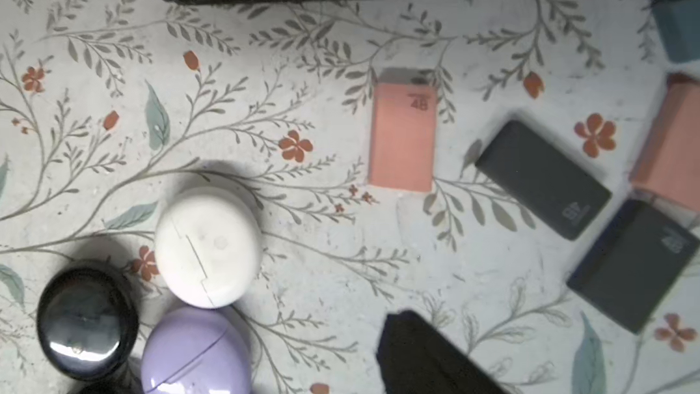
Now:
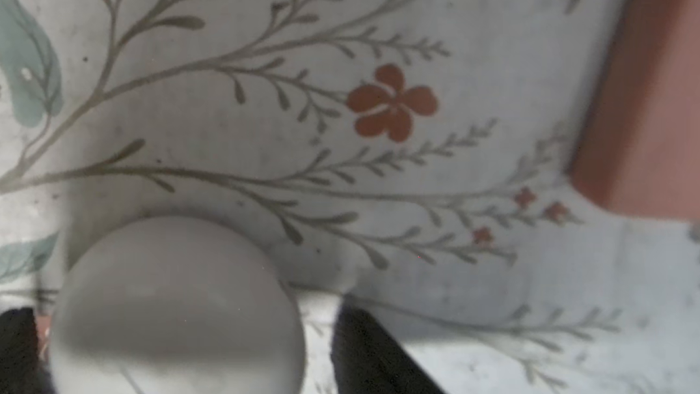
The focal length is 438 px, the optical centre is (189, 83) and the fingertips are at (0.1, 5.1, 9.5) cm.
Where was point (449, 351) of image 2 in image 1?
[335, 274]
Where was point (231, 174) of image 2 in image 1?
[233, 174]
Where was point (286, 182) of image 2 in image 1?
[256, 179]
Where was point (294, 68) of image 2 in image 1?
[258, 130]
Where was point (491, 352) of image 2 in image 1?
[354, 274]
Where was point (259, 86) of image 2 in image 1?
[245, 136]
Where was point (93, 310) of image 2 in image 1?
[176, 216]
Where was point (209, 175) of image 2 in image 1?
[225, 174]
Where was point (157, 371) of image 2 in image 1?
[200, 237]
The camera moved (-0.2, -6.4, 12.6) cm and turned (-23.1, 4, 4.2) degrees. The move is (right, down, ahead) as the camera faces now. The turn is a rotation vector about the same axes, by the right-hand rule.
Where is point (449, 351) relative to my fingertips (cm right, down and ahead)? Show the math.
Same point in image 1: (335, 274)
Lens distortion: small
Corrected for the turn = (335, 274) rotated by (23.1, -4, -4.2) degrees = (298, 76)
Disparity in y = 76 - 351 = -275 px
Pixels from centre = 76 - 83 = -7 px
Depth = (focal length * move down - pixels from centre * move ahead) / disparity = (438 * (-6.4) - (-7) * 12.6) / (-275) = (-2803.2 - (-88.2)) / (-275) = -2715 / (-275) = 9.9 cm
Right of the camera ~ 5.9 cm
Down from the camera ~ 5.6 cm
Offset = (right, down, depth) - fingertips = (5.9, 5.6, 9.9) - (0.1, 5.1, 9.5) = (5.8, 0.5, 0.4) cm
Between the fingers? no
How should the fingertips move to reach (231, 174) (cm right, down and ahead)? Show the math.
Same point in image 1: (233, 174)
Lens distortion: small
Corrected for the turn = (233, 174) rotated by (23.1, -4, -4.2) degrees = (202, -7)
Disparity in y = -7 - 174 = -181 px
Pixels from centre = -7 - 83 = -90 px
Depth = (focal length * move down - pixels from centre * move ahead) / disparity = (438 * (-6.4) - (-90) * 12.6) / (-181) = (-2803.2 - (-1134)) / (-181) = -1669.2 / (-181) = 9.2 cm
Right of the camera = (x - centre x) * depth / focal length = (231 - 189) * 9.2 / 438 = 0.9 cm
Down from the camera = (y - centre y) * depth / focal length = (174 - 83) * 9.2 / 438 = 1.9 cm
Offset = (right, down, depth) - fingertips = (0.9, 1.9, 9.2) - (0.1, 5.1, 9.5) = (0.8, -3.2, -0.3) cm
Between the fingers? no
